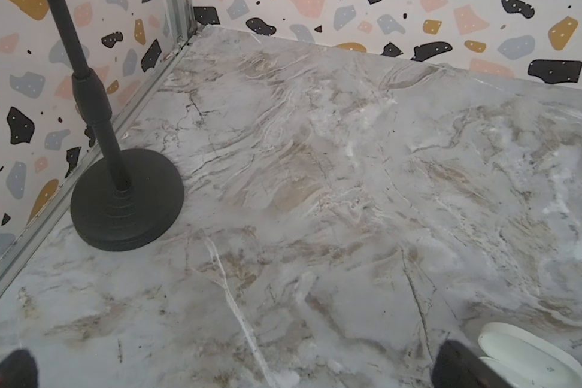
To center the gripper on the black stand @ x=127, y=200, go left or right?
[A] right
[B] left
=> B
